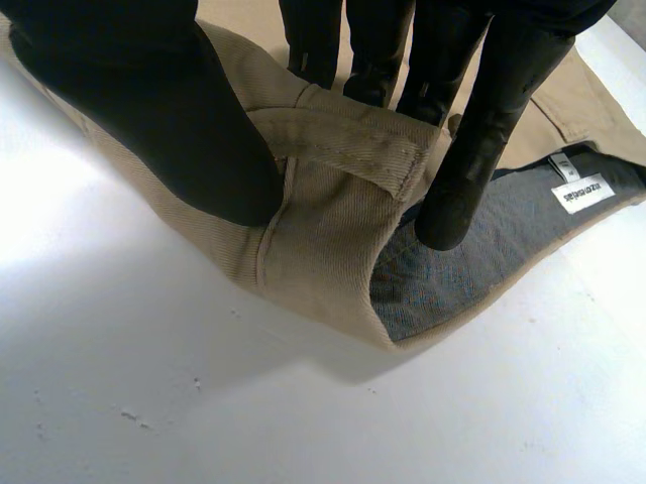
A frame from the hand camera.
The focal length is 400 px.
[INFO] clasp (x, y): not in view
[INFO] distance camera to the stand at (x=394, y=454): not found
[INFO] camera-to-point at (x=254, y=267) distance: 10.3 cm
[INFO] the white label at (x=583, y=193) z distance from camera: 22.3 cm
